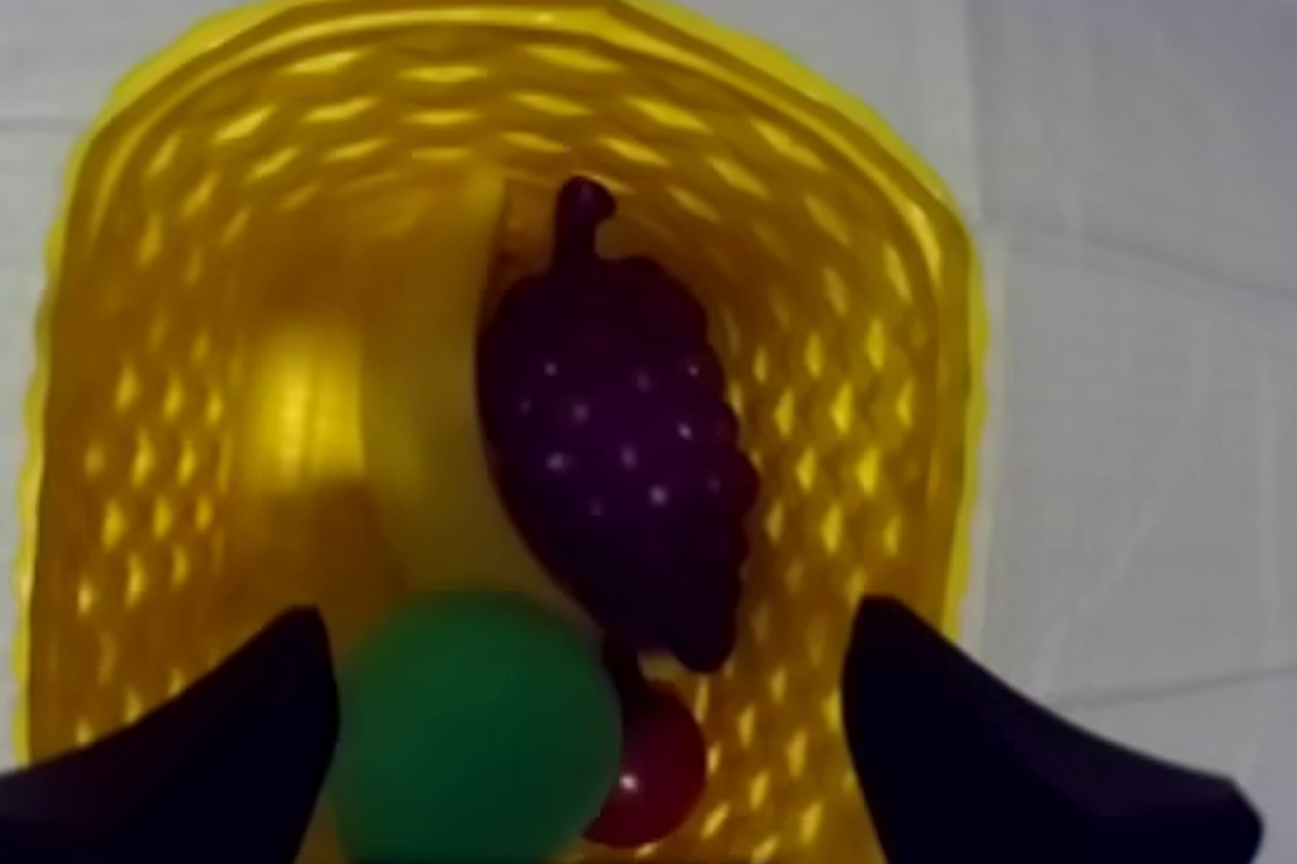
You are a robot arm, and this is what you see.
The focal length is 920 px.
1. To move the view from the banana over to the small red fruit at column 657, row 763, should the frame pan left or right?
right
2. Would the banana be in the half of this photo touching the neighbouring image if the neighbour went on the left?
yes
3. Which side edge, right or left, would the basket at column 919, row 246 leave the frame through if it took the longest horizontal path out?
left
